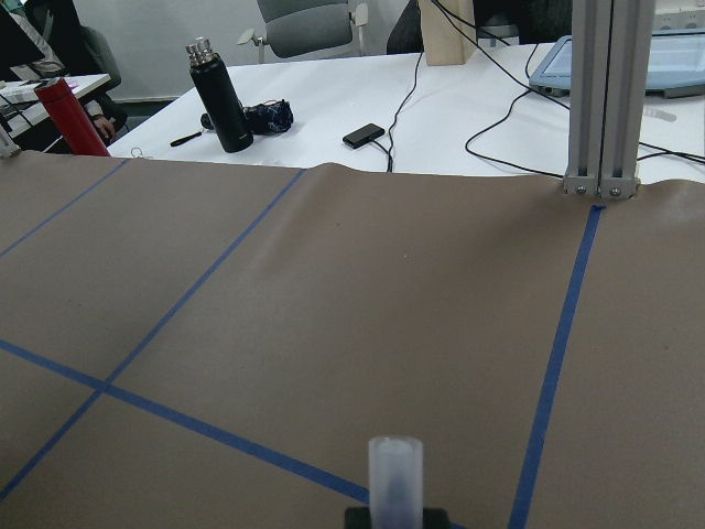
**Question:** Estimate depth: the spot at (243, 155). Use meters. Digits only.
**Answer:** 1.082

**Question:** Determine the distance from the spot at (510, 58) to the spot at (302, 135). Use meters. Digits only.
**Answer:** 0.489

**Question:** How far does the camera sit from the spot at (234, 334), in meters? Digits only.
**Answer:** 0.520

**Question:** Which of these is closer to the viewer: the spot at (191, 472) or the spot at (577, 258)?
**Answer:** spot at (191, 472)

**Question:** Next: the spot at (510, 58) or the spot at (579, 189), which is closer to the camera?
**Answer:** spot at (579, 189)

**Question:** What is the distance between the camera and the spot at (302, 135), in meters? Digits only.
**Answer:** 1.091

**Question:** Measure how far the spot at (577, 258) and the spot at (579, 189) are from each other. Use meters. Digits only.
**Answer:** 0.095

